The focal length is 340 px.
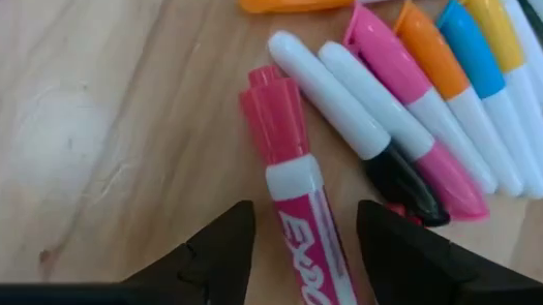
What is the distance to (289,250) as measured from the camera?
10.2 cm

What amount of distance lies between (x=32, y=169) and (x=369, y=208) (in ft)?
0.315

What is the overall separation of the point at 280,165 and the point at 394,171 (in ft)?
0.129

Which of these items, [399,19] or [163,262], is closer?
[163,262]

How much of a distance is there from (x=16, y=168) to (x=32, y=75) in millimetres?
26

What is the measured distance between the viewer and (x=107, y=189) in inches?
3.83

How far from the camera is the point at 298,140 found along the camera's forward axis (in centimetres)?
9.8

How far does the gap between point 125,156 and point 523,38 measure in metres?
0.151

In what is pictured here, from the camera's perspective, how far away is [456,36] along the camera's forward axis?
0.392ft

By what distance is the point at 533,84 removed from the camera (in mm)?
129

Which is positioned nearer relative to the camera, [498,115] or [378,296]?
[378,296]

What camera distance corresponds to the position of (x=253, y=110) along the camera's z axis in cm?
9.9

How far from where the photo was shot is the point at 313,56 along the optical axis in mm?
106

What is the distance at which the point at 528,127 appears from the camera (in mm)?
128

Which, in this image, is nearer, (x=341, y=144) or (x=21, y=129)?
(x=21, y=129)

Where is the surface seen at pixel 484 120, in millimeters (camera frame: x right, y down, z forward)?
(78, -12, 121)

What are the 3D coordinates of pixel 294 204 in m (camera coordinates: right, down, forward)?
(0.007, 0.015, 0.096)
